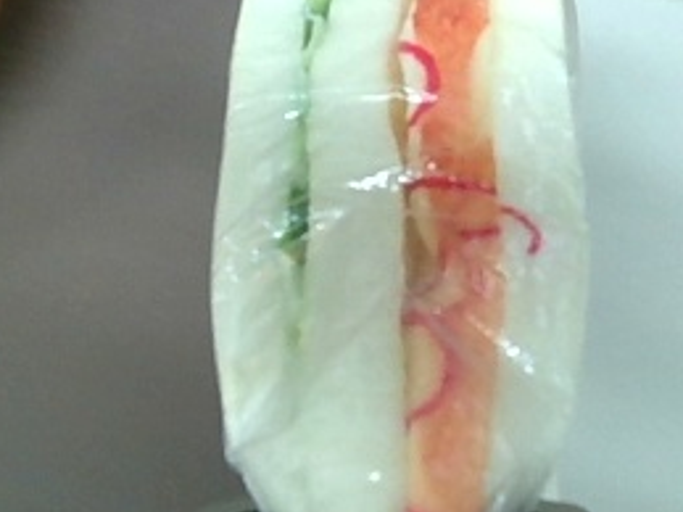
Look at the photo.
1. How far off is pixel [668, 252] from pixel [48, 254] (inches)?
10.2 inches
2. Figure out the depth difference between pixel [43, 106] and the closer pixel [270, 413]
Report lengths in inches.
11.7 inches
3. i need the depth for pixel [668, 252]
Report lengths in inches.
16.2 inches
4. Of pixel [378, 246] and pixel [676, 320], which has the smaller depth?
pixel [378, 246]
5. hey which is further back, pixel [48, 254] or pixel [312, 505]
pixel [48, 254]
